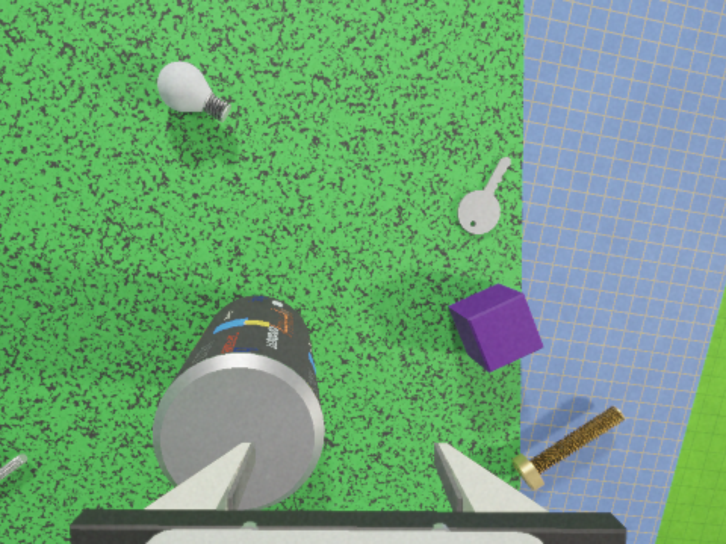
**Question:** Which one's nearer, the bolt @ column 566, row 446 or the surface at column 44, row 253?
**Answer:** The surface at column 44, row 253

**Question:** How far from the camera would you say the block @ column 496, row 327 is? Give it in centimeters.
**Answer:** 28.1 cm

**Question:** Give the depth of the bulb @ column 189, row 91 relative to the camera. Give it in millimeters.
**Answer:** 247 mm

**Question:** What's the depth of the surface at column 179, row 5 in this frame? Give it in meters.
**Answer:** 0.261 m

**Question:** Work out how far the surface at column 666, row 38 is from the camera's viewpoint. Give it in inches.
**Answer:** 12.2 in

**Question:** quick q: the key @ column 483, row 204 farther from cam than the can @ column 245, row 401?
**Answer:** Yes

